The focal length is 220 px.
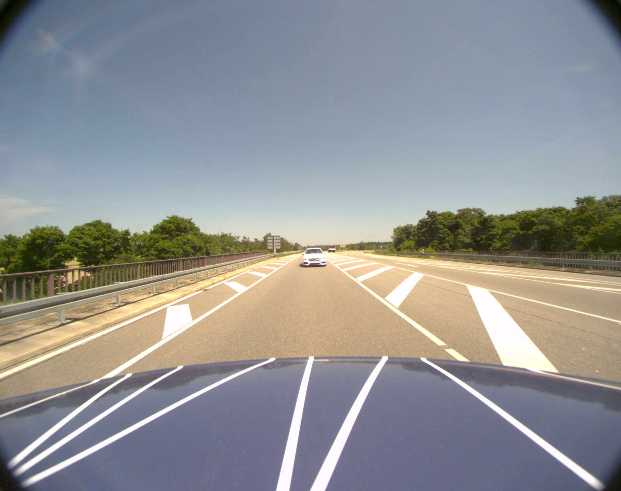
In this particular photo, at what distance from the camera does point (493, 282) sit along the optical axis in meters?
9.68

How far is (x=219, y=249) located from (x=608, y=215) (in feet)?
184

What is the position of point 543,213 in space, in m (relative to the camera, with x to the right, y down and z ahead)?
(40.48, -6.05, 38.11)

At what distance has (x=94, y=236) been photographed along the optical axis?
114 feet

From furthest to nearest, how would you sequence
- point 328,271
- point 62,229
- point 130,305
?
point 62,229 > point 328,271 > point 130,305

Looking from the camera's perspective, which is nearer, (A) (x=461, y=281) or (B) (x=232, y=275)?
(A) (x=461, y=281)

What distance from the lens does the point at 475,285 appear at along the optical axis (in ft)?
28.4

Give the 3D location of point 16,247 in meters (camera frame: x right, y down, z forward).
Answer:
(-46.94, -0.06, 34.65)

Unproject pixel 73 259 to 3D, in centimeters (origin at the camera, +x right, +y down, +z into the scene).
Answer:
(-4204, 205, 3846)

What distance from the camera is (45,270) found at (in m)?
35.0

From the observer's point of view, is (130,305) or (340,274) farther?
(340,274)

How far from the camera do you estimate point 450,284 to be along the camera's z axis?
29.3 ft

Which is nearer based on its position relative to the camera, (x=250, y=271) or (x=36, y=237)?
(x=250, y=271)

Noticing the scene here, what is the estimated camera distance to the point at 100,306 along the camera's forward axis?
4.98 meters

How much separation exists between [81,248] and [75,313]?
49.5 m

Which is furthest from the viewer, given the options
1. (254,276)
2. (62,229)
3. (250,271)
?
(62,229)

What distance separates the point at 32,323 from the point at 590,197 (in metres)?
64.2

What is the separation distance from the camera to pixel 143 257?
43.8m

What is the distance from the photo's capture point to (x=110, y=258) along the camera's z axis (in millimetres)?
38779

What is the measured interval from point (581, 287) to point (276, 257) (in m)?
30.5

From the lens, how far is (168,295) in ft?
25.1

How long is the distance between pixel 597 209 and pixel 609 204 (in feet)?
38.7

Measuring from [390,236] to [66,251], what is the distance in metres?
78.1
